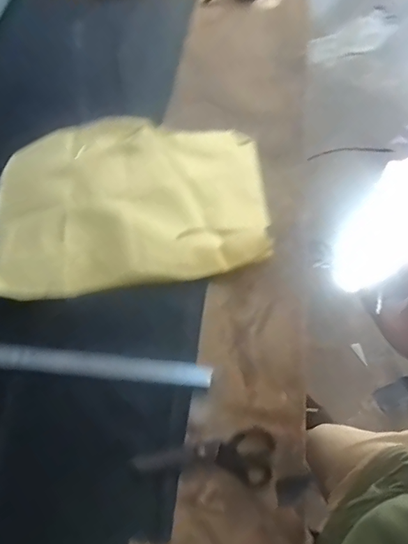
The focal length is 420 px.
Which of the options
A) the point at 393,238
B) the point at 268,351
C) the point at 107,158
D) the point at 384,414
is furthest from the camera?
the point at 393,238

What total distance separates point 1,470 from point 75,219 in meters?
0.422

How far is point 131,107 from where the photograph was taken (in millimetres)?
983

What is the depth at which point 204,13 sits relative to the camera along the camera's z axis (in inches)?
40.43

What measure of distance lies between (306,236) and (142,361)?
4.302ft

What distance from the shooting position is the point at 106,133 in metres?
0.872

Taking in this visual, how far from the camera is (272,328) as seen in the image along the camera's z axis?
666 millimetres

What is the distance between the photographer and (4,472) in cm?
59.6

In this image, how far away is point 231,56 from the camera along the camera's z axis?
0.983 metres

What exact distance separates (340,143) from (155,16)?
1380 millimetres

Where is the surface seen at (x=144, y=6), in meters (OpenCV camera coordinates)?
(-0.152, -0.677, 1.082)

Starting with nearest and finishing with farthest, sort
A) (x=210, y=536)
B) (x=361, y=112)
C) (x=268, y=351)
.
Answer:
(x=210, y=536)
(x=268, y=351)
(x=361, y=112)

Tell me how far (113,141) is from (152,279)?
12.97 inches

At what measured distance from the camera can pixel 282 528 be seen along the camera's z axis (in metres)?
0.539

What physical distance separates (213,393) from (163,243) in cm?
27.4

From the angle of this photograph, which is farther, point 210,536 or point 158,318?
point 158,318

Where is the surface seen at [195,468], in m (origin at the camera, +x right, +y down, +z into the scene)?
(-0.012, 0.274, 0.571)

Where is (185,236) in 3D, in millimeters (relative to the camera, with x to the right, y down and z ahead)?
(-33, -63, 742)

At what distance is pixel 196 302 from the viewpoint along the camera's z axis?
0.700m

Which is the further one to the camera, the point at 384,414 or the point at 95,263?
the point at 384,414

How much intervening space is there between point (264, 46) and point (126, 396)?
33.86 inches

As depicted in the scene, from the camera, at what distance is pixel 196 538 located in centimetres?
53.5

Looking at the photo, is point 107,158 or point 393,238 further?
point 393,238
